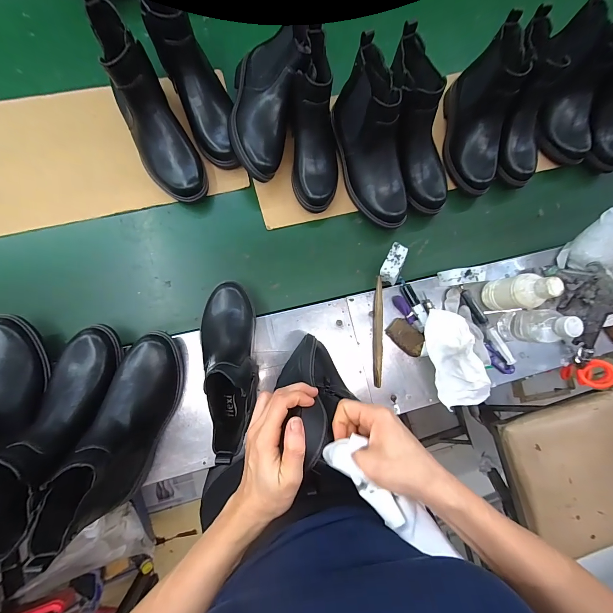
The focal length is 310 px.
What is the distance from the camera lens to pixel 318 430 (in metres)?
0.319

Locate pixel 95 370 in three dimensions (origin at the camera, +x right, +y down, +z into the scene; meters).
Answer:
(-0.318, 0.097, 0.465)

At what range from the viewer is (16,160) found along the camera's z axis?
1.853ft

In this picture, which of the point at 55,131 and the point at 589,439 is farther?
the point at 589,439

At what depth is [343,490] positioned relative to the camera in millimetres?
332

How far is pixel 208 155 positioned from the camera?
580 mm

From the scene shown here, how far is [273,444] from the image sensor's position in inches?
11.87

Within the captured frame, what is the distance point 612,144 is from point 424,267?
495mm

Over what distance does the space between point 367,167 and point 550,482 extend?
0.740 m

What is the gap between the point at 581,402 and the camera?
67.9 cm

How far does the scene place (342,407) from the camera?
32.6cm

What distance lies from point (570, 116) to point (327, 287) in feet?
2.066

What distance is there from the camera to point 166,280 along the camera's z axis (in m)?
0.573

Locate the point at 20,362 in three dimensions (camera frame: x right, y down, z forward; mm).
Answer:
(-436, 86, 470)

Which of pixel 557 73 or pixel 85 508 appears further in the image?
pixel 557 73

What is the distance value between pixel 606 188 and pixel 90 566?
1.583m

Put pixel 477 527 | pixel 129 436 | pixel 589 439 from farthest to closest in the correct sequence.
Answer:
pixel 589 439 → pixel 129 436 → pixel 477 527

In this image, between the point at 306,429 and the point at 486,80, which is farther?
the point at 486,80

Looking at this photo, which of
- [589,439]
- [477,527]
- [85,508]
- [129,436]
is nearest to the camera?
[477,527]

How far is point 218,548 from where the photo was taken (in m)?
0.292

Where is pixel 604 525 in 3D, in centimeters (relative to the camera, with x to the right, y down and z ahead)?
(61.1, 45.0, 63.2)

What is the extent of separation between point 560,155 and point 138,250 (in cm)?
88.7

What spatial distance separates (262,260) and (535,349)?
54.9cm
